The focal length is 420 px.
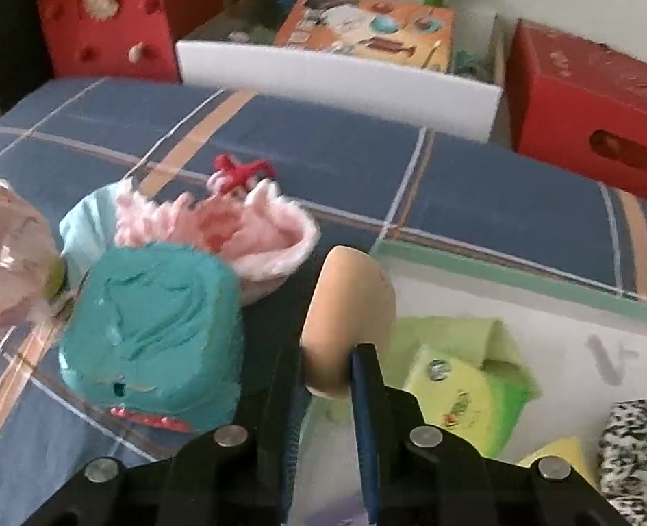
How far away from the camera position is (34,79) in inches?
21.85

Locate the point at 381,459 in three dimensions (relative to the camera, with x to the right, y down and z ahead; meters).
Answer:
(0.011, 0.037, 0.073)

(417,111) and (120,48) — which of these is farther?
(120,48)

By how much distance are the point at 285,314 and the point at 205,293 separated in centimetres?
9.2

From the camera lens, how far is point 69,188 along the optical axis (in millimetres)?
342

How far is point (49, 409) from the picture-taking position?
22.2 centimetres

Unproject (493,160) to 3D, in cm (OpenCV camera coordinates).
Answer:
(16.5, -9.7, 37.5)

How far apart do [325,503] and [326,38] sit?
517 mm

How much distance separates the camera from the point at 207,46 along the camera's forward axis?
1.521 ft

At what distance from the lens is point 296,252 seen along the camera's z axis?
0.686 ft

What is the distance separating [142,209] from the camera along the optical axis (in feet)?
0.887

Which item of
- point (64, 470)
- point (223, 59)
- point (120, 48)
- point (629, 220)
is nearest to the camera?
point (64, 470)

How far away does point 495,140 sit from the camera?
19.27 inches

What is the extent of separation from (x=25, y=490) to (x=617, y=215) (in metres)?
0.524

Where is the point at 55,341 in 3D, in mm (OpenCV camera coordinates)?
(-191, 58, 254)

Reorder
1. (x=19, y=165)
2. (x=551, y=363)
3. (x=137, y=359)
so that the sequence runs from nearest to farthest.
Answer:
(x=137, y=359)
(x=551, y=363)
(x=19, y=165)

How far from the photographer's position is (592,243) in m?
0.309

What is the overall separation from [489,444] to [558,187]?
0.272m

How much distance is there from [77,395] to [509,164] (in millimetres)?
411

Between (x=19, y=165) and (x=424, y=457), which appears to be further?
(x=19, y=165)

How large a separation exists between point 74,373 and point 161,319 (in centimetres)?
4.8

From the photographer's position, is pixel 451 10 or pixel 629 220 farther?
pixel 451 10

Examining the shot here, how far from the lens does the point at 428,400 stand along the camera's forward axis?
0.638 ft
